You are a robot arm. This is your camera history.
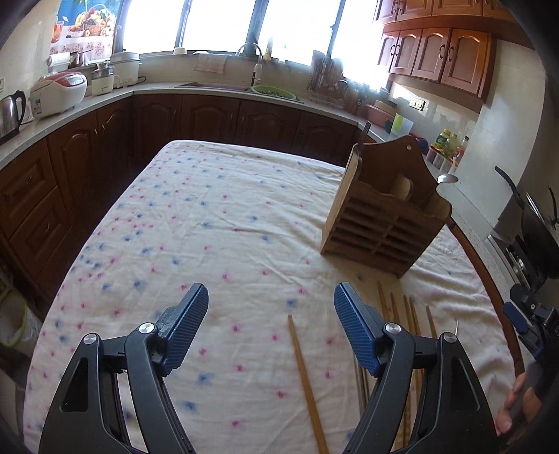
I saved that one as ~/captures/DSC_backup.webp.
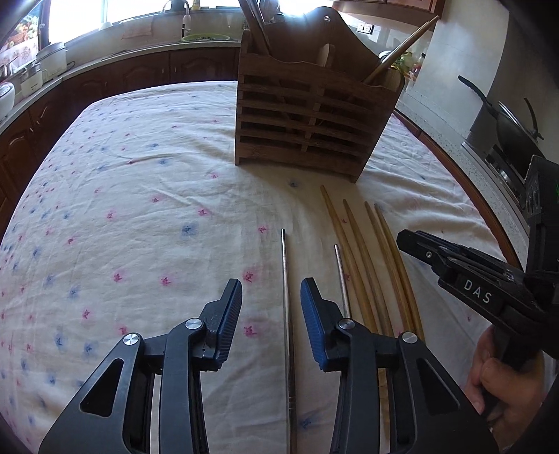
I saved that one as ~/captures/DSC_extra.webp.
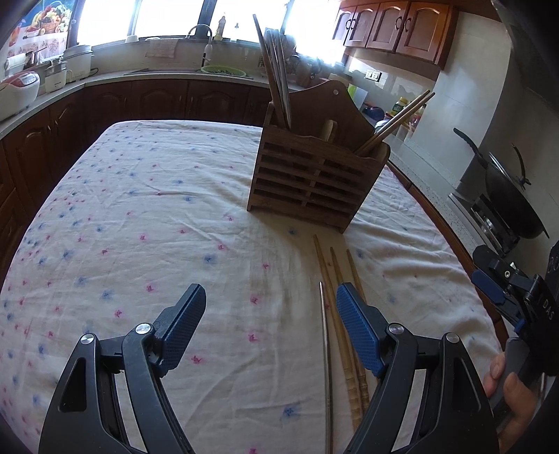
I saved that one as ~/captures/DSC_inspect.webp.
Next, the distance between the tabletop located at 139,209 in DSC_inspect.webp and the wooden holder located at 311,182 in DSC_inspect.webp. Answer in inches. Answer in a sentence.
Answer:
The tabletop located at 139,209 in DSC_inspect.webp and the wooden holder located at 311,182 in DSC_inspect.webp are 8.3 in apart.
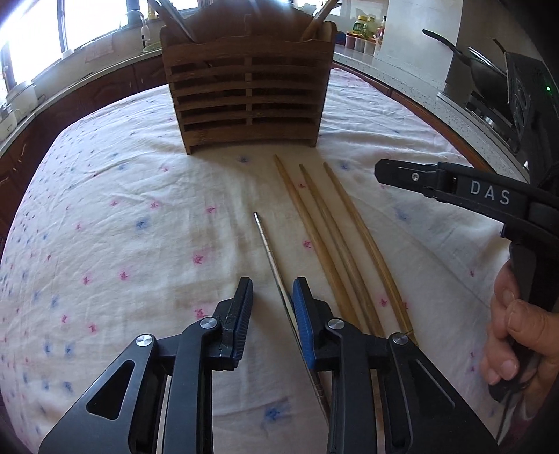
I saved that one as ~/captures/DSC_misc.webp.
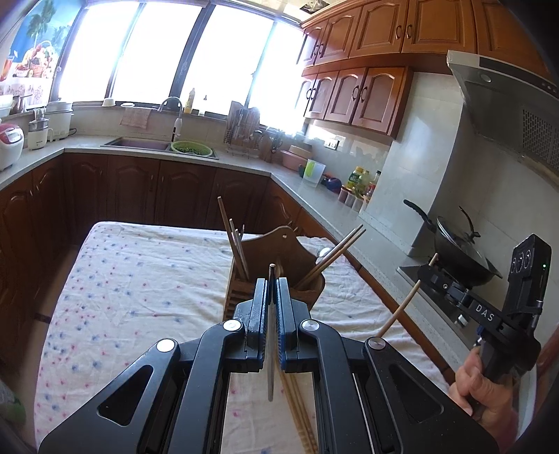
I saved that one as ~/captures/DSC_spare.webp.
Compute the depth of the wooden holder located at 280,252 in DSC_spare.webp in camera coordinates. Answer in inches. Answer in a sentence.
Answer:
Along the camera's viewing axis, the wooden holder located at 280,252 in DSC_spare.webp is 14.2 in out.
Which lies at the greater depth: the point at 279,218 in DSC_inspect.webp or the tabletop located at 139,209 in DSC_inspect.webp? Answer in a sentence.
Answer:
Comparing the tabletop located at 139,209 in DSC_inspect.webp and the point at 279,218 in DSC_inspect.webp, the more distant object is the point at 279,218 in DSC_inspect.webp.
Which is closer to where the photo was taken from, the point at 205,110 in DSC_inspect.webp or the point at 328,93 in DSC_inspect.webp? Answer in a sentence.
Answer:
Out of the point at 205,110 in DSC_inspect.webp and the point at 328,93 in DSC_inspect.webp, closest to the camera is the point at 328,93 in DSC_inspect.webp.
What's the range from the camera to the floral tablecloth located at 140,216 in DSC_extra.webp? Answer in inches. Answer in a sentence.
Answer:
The estimated depth of the floral tablecloth located at 140,216 in DSC_extra.webp from the camera is 6.3 in.
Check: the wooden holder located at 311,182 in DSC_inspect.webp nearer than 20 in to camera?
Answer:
Yes.
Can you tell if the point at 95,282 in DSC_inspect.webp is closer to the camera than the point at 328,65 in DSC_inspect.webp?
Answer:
Yes.
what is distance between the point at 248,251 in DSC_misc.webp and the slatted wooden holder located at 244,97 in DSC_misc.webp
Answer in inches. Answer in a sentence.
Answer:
The point at 248,251 in DSC_misc.webp and the slatted wooden holder located at 244,97 in DSC_misc.webp are 5.3 in apart.
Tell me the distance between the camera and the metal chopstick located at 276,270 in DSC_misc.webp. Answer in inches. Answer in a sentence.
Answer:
Measured from the camera, the metal chopstick located at 276,270 in DSC_misc.webp is 5.3 in away.
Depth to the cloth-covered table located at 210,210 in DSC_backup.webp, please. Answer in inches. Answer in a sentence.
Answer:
The cloth-covered table located at 210,210 in DSC_backup.webp is at a depth of 12.3 in.
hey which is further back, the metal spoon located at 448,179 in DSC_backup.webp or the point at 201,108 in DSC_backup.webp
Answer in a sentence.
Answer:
Between the point at 201,108 in DSC_backup.webp and the metal spoon located at 448,179 in DSC_backup.webp, the one that lies farther from the camera is the point at 201,108 in DSC_backup.webp.
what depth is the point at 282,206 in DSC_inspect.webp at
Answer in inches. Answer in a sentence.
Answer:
As far as I can tell, the point at 282,206 in DSC_inspect.webp is 10.8 in from the camera.
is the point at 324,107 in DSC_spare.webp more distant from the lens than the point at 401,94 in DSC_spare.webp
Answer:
Yes.
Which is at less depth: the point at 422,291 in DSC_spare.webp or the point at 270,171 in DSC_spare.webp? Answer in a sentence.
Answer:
The point at 422,291 in DSC_spare.webp and the point at 270,171 in DSC_spare.webp differ in depth, and the closer of them is the point at 422,291 in DSC_spare.webp.
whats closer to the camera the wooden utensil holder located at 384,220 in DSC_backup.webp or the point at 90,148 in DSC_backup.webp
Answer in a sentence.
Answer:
From the camera's viewpoint, the closer of the wooden utensil holder located at 384,220 in DSC_backup.webp and the point at 90,148 in DSC_backup.webp is the wooden utensil holder located at 384,220 in DSC_backup.webp.
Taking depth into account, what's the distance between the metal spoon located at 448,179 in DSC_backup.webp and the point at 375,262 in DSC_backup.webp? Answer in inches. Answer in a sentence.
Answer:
The point at 375,262 in DSC_backup.webp lies at a distance from the metal spoon located at 448,179 in DSC_backup.webp of about 6.7 in.
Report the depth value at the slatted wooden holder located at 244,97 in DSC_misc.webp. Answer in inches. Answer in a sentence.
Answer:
The slatted wooden holder located at 244,97 in DSC_misc.webp sits 6.6 in from the camera.
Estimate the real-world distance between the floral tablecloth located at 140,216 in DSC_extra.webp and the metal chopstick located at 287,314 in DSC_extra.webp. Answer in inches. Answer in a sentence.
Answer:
The real-world distance between the floral tablecloth located at 140,216 in DSC_extra.webp and the metal chopstick located at 287,314 in DSC_extra.webp is approximately 5.5 in.
